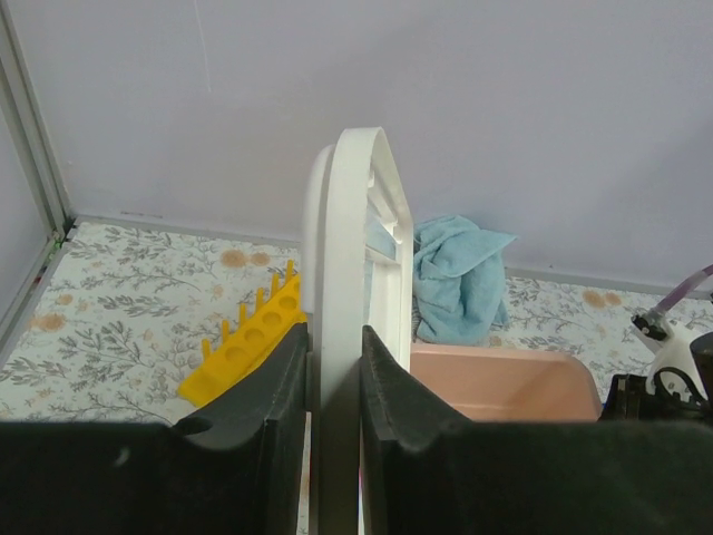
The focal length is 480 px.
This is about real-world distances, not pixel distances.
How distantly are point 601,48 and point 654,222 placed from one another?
0.343m

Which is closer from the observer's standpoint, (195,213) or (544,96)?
(544,96)

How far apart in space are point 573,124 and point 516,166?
9.0cm

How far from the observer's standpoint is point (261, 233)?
2.528 feet

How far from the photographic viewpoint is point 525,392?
53.5cm

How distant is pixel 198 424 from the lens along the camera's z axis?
0.239 ft

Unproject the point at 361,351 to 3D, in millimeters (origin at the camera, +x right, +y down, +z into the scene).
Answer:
(1, 20, 116)

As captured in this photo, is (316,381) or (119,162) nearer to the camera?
(316,381)

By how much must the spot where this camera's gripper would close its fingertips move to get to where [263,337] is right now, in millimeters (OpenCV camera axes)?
(-99, 59, 392)

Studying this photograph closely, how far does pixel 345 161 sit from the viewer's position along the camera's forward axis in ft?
0.412

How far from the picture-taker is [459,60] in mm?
584

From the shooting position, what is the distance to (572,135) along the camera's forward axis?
666 mm

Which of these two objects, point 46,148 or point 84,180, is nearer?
point 46,148

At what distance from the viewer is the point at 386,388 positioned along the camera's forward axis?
93 millimetres

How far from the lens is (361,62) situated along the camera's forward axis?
58.1 centimetres

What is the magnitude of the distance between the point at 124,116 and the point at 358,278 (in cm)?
61.9

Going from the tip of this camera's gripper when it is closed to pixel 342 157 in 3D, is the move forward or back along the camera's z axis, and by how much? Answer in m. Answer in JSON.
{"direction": "back", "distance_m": 0.023}

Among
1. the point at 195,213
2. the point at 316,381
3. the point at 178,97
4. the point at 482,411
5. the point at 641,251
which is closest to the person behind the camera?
the point at 316,381

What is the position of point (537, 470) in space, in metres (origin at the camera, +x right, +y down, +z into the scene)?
(0.012, 0.013, 0.032)

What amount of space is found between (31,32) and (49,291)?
0.316 metres

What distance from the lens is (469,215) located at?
76.4 cm

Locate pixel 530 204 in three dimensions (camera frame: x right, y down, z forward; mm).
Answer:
(271, -98, 754)

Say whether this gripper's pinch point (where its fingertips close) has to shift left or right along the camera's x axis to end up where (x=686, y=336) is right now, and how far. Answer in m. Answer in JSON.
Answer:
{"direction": "right", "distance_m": 0.283}

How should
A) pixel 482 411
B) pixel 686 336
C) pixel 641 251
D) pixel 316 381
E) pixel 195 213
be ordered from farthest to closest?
pixel 641 251 > pixel 195 213 > pixel 482 411 > pixel 686 336 > pixel 316 381

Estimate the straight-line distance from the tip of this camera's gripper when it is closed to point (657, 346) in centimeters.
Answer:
38.6

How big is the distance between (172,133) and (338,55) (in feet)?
0.811

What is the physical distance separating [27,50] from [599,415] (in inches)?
29.51
